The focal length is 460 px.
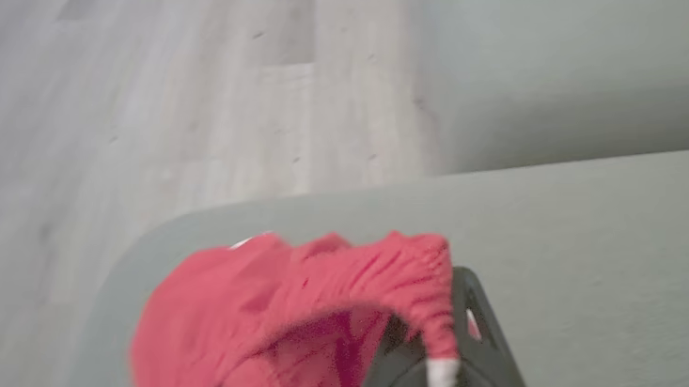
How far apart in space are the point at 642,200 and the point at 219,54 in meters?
1.135

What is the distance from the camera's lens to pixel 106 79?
49.89 inches

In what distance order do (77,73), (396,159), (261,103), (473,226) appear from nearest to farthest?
(473,226) → (396,159) → (261,103) → (77,73)

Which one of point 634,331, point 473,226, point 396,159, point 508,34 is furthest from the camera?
point 396,159

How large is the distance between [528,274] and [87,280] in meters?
0.795

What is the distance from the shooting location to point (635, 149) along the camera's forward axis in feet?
1.798

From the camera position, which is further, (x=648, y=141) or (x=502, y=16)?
(x=502, y=16)

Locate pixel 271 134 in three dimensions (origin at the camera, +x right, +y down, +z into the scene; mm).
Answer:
(-151, -124, 1056)

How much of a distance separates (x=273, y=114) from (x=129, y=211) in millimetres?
355

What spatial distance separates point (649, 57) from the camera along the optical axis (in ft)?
1.758

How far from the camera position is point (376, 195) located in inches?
17.33

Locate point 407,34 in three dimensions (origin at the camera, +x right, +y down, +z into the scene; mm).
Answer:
(170, -422, 1255)

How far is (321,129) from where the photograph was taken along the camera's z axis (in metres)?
1.050

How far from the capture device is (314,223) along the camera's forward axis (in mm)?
421

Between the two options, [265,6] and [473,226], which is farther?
[265,6]

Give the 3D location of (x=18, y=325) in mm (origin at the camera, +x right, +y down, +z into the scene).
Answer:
(-532, 220, 837)

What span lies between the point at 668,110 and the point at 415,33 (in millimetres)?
823

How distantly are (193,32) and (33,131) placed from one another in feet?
1.493

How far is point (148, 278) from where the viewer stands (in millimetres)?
419

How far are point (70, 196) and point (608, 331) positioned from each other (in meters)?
1.022

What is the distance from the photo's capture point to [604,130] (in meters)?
0.543

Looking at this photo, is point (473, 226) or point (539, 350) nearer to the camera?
point (539, 350)

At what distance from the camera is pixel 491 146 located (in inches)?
23.63
